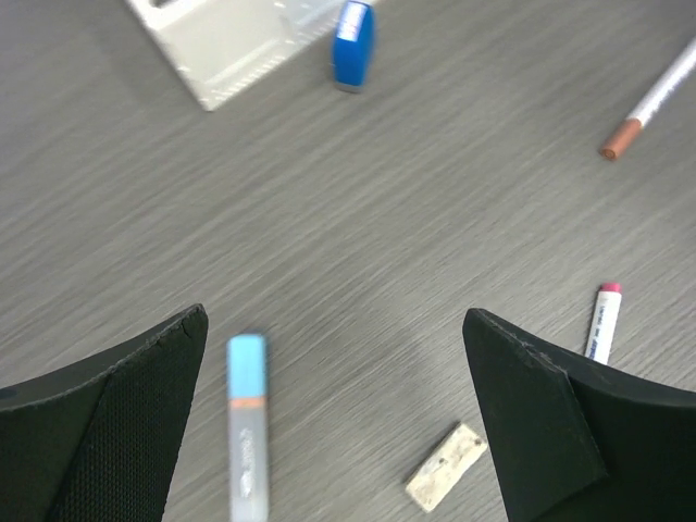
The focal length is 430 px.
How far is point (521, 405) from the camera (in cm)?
10.6
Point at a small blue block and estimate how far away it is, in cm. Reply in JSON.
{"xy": [353, 40], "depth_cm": 28.4}
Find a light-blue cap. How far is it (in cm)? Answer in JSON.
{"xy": [245, 348], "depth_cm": 27.6}
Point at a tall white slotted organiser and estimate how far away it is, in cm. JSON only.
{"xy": [221, 44], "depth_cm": 29.0}
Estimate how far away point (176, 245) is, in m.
0.314
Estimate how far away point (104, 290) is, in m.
0.310
